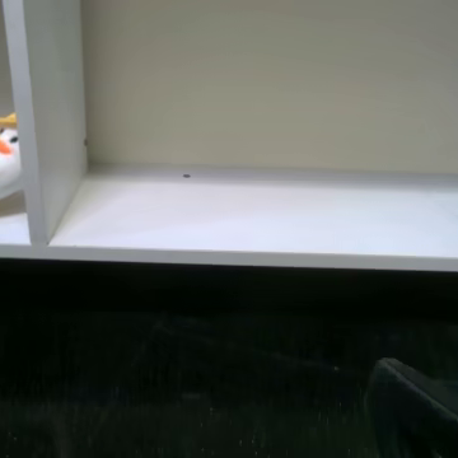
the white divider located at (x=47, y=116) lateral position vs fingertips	left 9.5 cm
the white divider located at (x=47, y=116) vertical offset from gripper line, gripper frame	up 0.4 cm
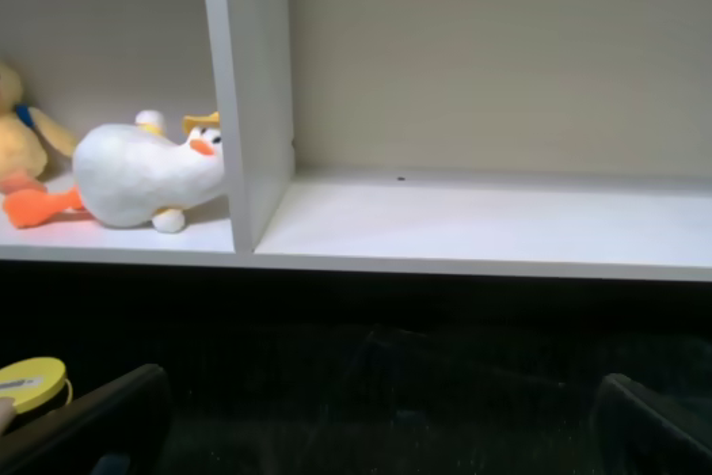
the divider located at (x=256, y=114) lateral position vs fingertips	left 9.6 cm
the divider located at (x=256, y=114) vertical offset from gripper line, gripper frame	up 0.2 cm
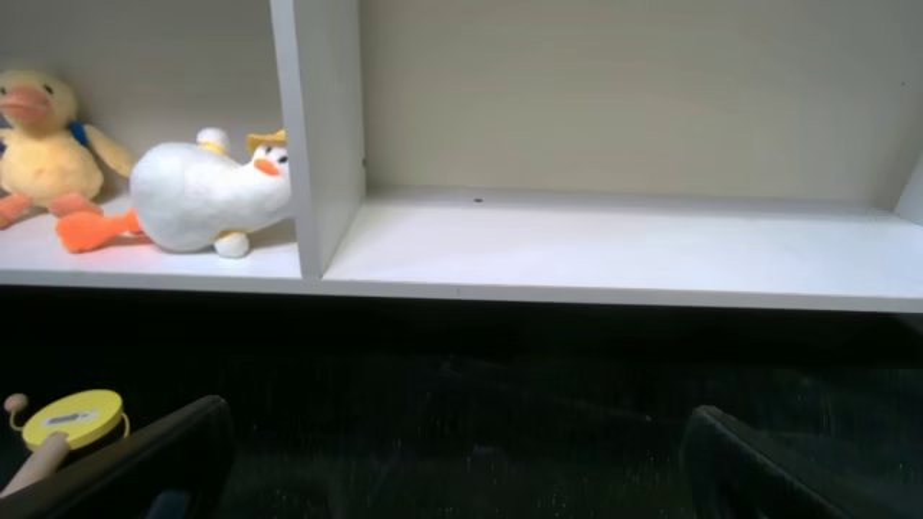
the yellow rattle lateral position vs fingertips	left 25.3 cm
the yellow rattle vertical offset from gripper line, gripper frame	down 15.6 cm
